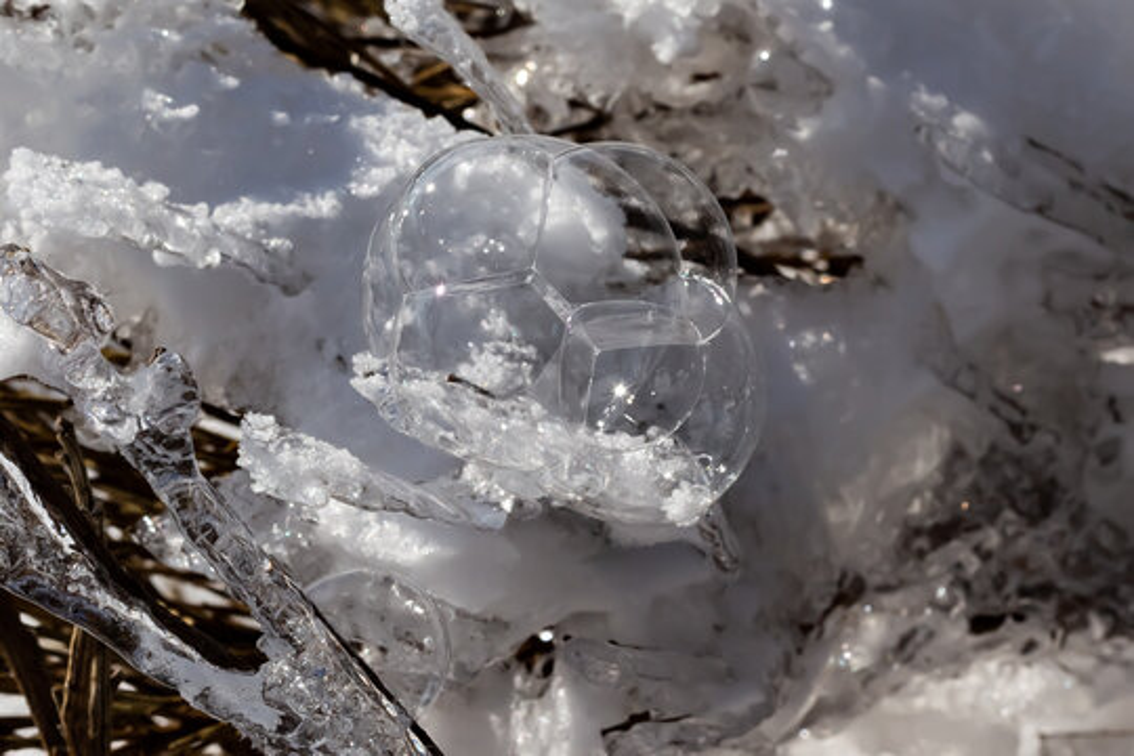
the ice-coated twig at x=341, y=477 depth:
0.309 m
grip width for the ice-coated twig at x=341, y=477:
0.009 m
